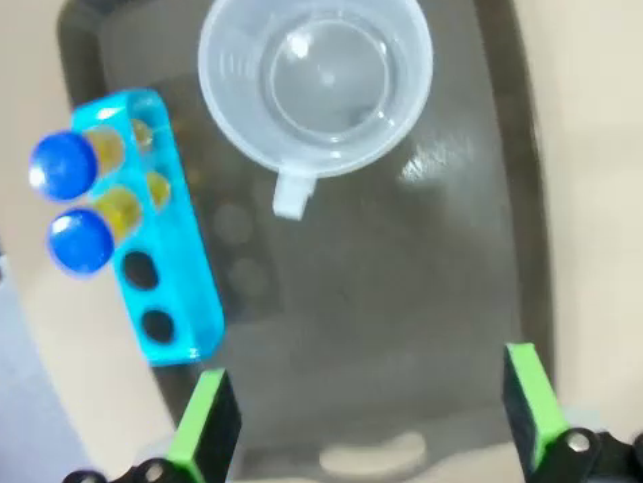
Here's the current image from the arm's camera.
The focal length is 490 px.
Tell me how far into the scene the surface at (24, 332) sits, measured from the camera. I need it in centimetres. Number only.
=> 142.5
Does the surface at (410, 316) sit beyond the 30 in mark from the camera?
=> No.
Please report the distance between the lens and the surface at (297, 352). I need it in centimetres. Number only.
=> 35.1
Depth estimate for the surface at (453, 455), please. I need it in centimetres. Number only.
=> 34.2
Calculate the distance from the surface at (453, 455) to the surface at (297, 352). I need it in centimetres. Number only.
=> 14.5
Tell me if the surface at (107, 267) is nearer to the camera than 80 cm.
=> Yes.
